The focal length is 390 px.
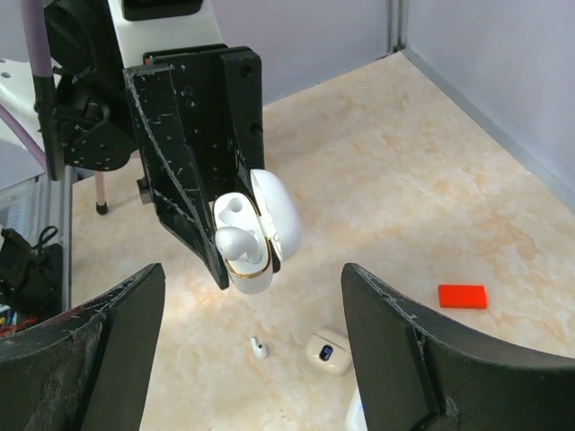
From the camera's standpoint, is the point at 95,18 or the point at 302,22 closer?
the point at 95,18

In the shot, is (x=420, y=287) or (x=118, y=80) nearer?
(x=118, y=80)

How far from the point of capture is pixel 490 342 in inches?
3.17

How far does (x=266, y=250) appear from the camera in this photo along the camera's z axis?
181 mm

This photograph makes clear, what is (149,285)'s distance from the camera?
0.123 metres

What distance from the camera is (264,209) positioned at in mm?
186

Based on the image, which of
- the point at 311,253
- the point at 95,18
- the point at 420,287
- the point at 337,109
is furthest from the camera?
the point at 337,109

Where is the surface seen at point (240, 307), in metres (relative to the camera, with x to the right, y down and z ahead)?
(-0.065, 0.126, 0.528)

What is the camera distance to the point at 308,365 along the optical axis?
46.9 cm

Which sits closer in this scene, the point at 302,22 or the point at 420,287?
the point at 420,287

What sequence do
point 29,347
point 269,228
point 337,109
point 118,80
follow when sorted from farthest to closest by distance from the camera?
point 337,109 > point 118,80 > point 269,228 > point 29,347

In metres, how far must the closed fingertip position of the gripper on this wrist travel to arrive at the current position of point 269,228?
0.037

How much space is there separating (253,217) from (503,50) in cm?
56.2

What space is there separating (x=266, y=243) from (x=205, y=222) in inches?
1.66

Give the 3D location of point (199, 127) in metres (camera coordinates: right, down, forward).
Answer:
(-0.054, -0.053, 0.231)

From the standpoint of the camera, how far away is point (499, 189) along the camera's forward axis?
0.562m

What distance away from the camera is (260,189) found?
0.188 meters

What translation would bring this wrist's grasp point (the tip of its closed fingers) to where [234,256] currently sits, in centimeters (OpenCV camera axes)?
(-1.1, -0.3, 2.4)

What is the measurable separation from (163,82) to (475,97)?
623 mm

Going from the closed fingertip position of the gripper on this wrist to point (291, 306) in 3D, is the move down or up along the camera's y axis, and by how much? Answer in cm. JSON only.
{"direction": "down", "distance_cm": 9.9}

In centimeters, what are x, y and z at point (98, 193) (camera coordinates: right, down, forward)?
(-32.8, -3.8, 65.2)

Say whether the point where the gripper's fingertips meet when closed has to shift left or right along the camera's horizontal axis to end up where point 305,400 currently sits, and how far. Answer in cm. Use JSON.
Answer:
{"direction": "right", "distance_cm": 3.4}

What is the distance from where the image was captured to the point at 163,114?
0.201 m

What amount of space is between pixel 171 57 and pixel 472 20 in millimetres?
579

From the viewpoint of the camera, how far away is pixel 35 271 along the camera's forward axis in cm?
56.0

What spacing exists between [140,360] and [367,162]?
0.564m

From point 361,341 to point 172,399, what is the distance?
0.431 meters
